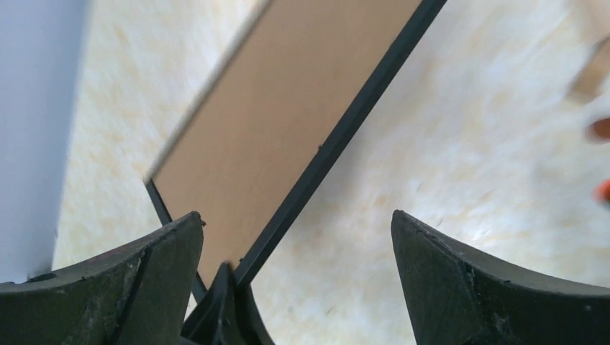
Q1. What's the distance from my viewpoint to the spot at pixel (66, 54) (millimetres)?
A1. Looks like 703 mm.

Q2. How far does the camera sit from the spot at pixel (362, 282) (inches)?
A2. I'd say 18.7 in.

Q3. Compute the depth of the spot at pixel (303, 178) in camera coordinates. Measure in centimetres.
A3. Somewhere near 30.7 cm.

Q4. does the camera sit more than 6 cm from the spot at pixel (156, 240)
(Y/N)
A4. Y

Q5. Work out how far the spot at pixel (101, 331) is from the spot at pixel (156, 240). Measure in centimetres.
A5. Just about 3.4 cm.

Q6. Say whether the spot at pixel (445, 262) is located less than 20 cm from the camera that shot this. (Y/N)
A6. Y

